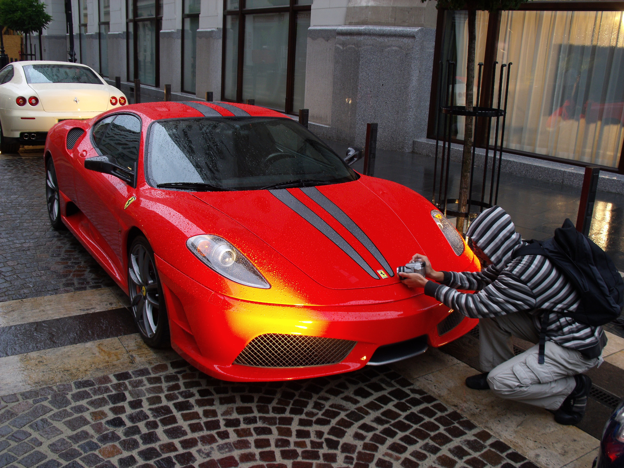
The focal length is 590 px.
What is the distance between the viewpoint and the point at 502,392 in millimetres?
3041

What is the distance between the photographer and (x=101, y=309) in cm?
420

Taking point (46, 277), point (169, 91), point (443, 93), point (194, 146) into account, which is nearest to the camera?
point (194, 146)

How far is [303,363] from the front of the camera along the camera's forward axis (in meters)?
2.98

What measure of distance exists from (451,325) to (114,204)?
233 centimetres

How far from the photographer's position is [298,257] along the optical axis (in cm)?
316

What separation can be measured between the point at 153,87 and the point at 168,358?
65.8ft

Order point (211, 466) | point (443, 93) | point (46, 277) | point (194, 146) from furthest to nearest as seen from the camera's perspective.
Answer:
point (443, 93) > point (46, 277) > point (194, 146) > point (211, 466)

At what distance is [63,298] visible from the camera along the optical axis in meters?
4.37

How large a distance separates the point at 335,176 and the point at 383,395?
166 cm

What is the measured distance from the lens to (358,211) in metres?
3.72

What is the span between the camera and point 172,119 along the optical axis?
4273mm

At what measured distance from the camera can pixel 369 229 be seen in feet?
11.6

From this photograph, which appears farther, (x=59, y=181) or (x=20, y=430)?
(x=59, y=181)

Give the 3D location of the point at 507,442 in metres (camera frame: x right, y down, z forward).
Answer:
(0.95, 1.01, 2.88)

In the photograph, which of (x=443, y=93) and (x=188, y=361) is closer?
(x=188, y=361)

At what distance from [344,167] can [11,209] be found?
4.24 meters

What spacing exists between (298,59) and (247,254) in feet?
38.2

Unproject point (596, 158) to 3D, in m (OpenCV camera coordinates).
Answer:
(4.38, -1.17, 9.12)

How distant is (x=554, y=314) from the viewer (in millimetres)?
2953

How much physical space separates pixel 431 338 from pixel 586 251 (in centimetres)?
92

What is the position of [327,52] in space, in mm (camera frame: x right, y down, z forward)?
(328, -3768, 12312)

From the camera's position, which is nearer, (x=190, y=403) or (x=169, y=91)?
(x=190, y=403)
